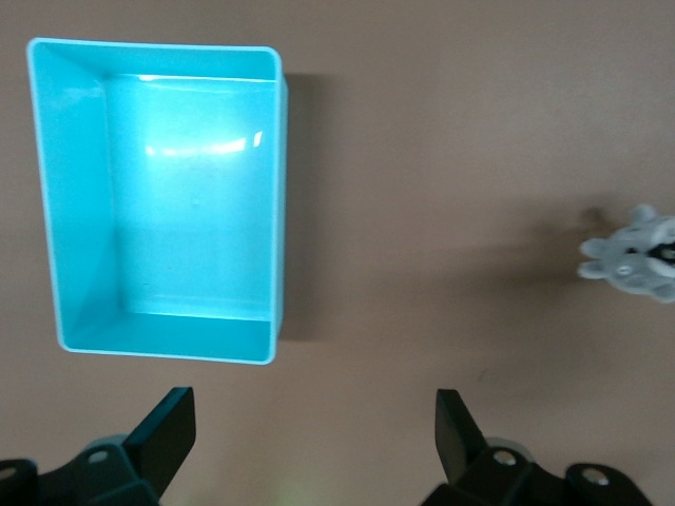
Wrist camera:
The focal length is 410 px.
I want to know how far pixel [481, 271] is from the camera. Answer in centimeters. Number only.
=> 52.1
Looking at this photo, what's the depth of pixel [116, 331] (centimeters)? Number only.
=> 49.7
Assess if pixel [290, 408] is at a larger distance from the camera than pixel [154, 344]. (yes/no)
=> Yes
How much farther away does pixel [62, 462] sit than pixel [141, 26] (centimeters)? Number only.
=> 13.6
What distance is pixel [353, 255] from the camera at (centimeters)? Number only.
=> 52.1
